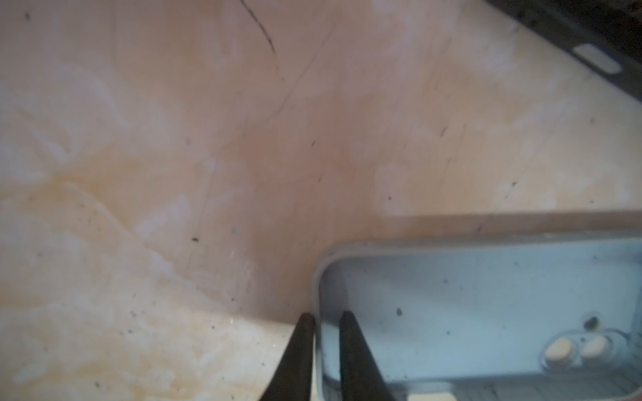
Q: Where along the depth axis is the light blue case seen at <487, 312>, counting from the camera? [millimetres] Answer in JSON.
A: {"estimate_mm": 100}
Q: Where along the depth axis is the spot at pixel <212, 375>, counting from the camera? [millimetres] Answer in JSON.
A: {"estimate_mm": 104}
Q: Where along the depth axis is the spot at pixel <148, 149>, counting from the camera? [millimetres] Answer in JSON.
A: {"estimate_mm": 81}
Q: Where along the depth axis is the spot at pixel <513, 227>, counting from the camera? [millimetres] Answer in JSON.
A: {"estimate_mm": 94}
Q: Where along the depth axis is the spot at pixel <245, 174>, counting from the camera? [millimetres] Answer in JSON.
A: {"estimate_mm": 85}
